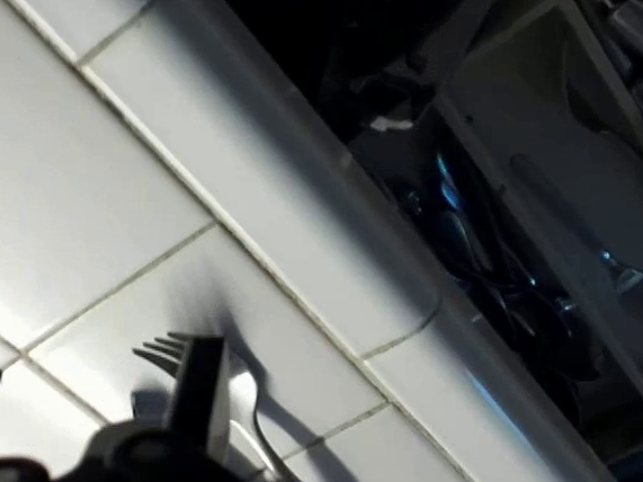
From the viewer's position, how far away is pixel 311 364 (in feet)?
1.08

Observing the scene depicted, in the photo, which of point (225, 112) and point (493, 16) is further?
point (493, 16)

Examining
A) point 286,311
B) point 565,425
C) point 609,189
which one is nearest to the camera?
point 286,311

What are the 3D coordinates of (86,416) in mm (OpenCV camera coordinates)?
(-99, 74, 344)

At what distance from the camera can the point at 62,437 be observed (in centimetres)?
35.2

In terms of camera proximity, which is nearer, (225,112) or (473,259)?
(225,112)

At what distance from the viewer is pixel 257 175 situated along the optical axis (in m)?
0.28

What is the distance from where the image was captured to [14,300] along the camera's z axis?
0.31 meters

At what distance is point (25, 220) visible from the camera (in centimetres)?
29.3

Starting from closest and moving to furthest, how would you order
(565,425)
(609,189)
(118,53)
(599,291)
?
(118,53) < (565,425) < (609,189) < (599,291)

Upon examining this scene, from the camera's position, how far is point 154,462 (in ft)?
0.36

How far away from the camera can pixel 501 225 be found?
48.0cm

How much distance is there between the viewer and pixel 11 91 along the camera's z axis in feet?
0.88

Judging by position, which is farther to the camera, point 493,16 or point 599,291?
point 599,291

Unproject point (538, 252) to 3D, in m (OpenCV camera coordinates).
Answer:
(0.126, 0.007, 0.484)

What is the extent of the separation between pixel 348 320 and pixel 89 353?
10.4cm

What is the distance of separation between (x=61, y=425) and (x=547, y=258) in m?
0.28

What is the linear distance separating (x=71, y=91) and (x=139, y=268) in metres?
0.07

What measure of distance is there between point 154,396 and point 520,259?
0.24m

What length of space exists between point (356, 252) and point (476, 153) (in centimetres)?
15.6

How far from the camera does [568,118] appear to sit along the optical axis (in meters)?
0.45

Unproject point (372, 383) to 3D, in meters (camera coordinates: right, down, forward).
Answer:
(0.021, 0.059, 0.338)

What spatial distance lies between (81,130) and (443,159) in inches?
9.21
